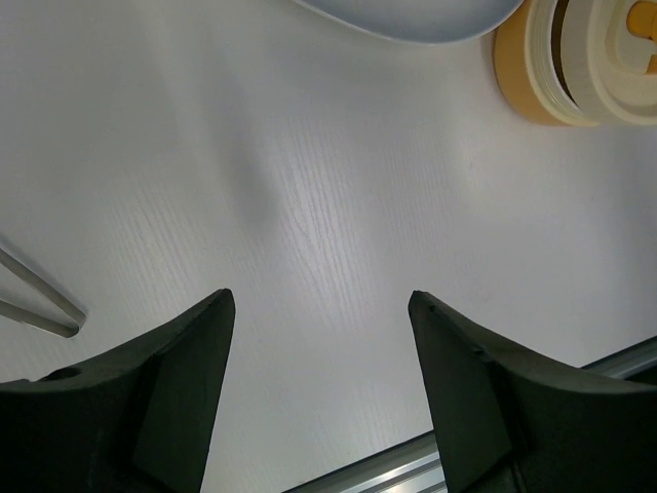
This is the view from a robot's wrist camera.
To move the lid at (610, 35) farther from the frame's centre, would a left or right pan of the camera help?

Left.

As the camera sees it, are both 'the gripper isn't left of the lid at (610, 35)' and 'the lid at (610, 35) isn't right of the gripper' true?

No.

